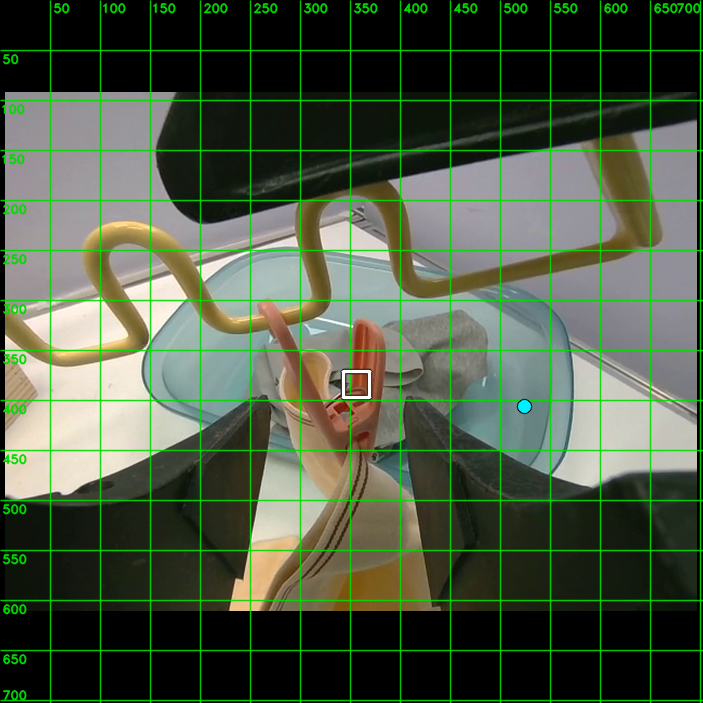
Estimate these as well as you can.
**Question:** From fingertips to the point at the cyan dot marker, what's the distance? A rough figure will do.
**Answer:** That's about 0.29 m.

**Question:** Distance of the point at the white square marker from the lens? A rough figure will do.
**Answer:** Around 0.13 m.

